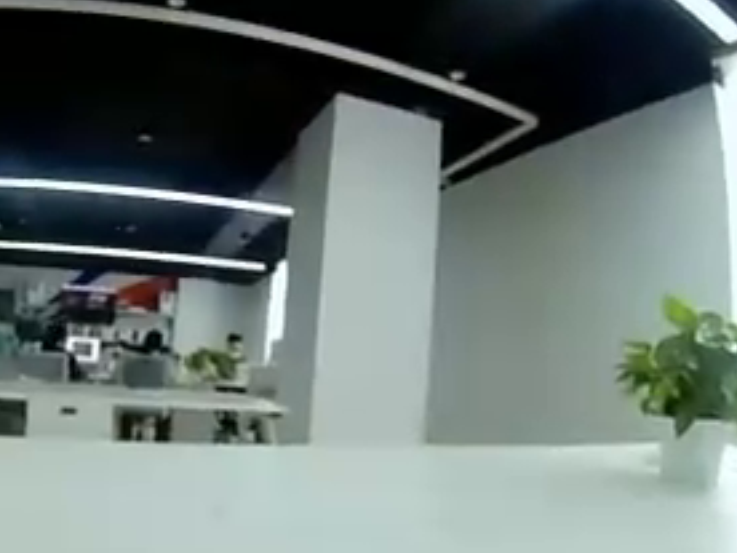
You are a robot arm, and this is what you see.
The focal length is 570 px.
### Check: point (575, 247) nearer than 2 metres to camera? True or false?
False

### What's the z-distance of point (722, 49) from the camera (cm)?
Approx. 240.1 centimetres

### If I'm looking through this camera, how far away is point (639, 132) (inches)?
Approx. 116.5 inches

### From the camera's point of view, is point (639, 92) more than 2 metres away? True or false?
True

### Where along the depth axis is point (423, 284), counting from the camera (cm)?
Approx. 392.1 centimetres

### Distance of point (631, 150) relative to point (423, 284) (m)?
Approx. 1.687 metres

